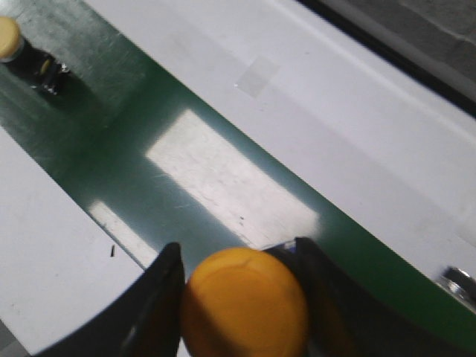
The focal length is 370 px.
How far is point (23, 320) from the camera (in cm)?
38.7
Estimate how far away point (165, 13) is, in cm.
44.4
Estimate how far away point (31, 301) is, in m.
0.391
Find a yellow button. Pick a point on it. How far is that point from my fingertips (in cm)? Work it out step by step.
Where the fingertips would meet: at (245, 270), depth: about 11.7 cm
Yellow button: at (245, 308), depth: about 9.5 cm
Forward = object depth - fingertip depth = 9.5 - 11.7 = -2.2 cm
Right of the fingertips: about 0.0 cm
Down from the fingertips: about 0.4 cm
Distance = sqrt(forward^2 + right^2 + down^2) = sqrt((-2.2)^2 + 0.0^2 + 0.4^2) = 2.2 cm
